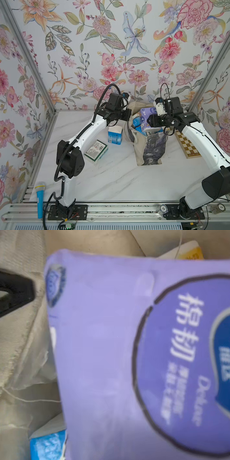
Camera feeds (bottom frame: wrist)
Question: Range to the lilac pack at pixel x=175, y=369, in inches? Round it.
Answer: 2 in

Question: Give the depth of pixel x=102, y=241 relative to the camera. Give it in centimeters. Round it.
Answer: 18 cm

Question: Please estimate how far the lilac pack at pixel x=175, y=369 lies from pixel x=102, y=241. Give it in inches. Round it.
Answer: 6 in

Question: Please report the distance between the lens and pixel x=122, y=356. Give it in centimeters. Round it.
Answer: 6 cm

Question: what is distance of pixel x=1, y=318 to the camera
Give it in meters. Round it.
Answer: 0.16 m

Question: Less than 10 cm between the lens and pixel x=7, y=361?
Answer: No

